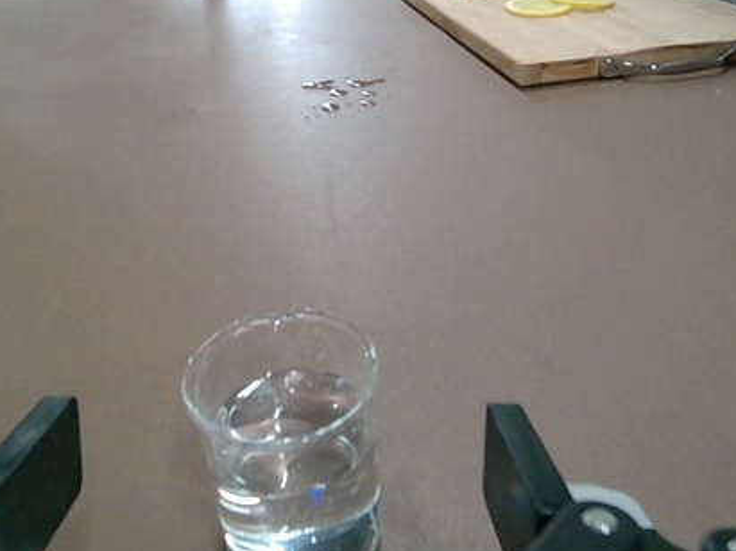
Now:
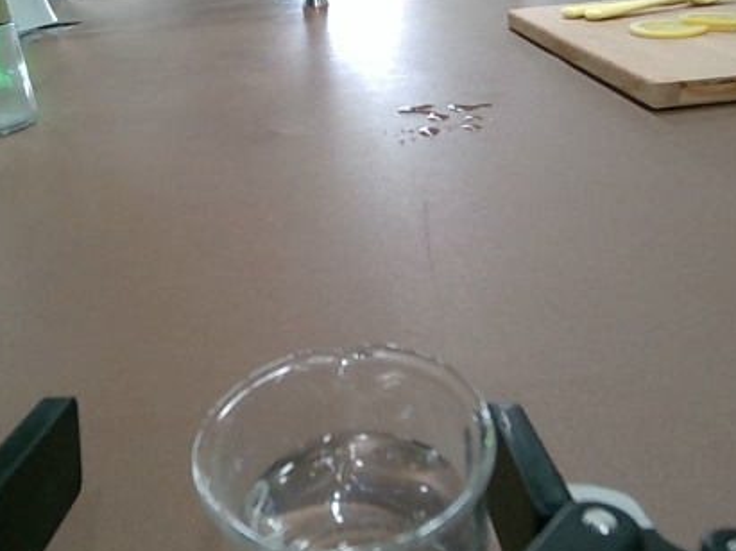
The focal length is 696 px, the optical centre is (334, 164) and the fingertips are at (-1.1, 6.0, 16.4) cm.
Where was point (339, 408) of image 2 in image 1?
[275, 353]
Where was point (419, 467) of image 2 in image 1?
[331, 391]
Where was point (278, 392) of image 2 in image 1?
[233, 346]
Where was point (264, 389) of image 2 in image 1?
[223, 344]
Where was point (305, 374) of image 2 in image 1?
[250, 333]
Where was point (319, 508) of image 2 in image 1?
[265, 423]
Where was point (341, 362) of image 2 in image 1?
[274, 322]
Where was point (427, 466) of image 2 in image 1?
[336, 389]
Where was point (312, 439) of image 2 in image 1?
[258, 375]
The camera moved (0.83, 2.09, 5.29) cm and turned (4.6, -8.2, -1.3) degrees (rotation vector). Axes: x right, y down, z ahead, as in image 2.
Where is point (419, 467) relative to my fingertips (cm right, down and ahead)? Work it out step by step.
In image 1: (331, 391)
Lens distortion: small
Without the rotation = (331, 391) rotated by (-4.6, 8.2, 1.3) degrees = (427, 458)
Parallax in y = 458 - 467 = -9 px, too small to triangulate
Depth by eye ≈ 17.3 cm
Right of the camera = (x - centre x) × depth / focal length = (419 - 334) × 17.3 / 696 = 2.1 cm
Down from the camera = (y - centre y) × depth / focal length = (467 - 164) × 17.3 / 696 = 7.5 cm
Offset = (right, down, depth) - fingertips = (2.1, 7.5, 17.3) - (-1.1, 6.0, 16.4) = (3.2, 1.5, 0.9) cm
If I closed now, would that point be between the fingertips? maybe
